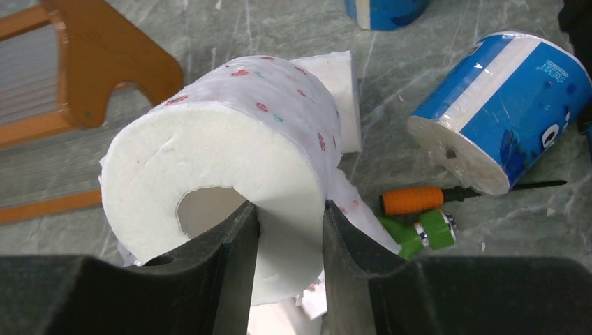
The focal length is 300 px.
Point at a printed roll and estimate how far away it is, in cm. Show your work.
Pixel: (496, 114)
Edges: (457, 66), (546, 148)
Span in the image = √((546 − 457)² + (148 − 66)²) = 121 px
Real span ≈ 10.0 cm
Depth = focal length × real span ÷ span in the image = 300 × 10.0 ÷ 121 = 24.8 cm
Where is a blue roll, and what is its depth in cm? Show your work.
Pixel: (377, 14)
Edges: (348, 15), (419, 15)
Span in the image = 419 − 348 = 71 px
Real span ≈ 8.7 cm
Depth = focal length × real span ÷ span in the image = 300 × 8.7 ÷ 71 = 36.8 cm
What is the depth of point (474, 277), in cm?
3.2
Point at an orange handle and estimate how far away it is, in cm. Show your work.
Pixel: (410, 200)
Edges: (380, 204), (442, 196)
Span in the image = √((442 − 380)² + (204 − 196)²) = 63 px
Real span ≈ 6.5 cm
Depth = focal length × real span ÷ span in the image = 300 × 6.5 ÷ 63 = 31.0 cm
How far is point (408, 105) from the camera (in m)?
0.36
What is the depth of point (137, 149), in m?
0.12
